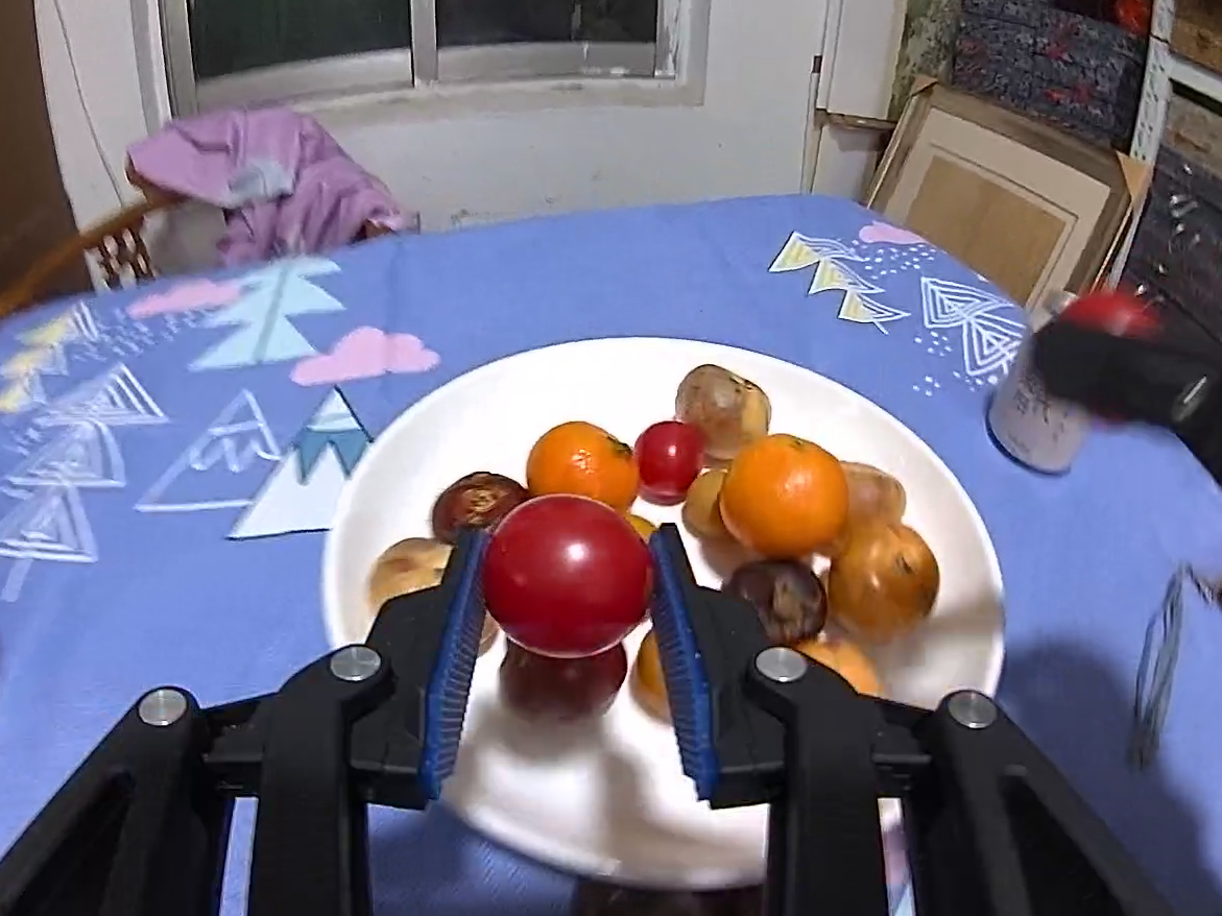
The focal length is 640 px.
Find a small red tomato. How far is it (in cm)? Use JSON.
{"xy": [670, 449], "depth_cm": 26.5}
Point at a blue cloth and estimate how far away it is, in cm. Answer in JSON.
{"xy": [91, 411], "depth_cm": 32.2}
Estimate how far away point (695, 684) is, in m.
0.078
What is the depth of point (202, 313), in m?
0.408
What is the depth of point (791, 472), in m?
0.209
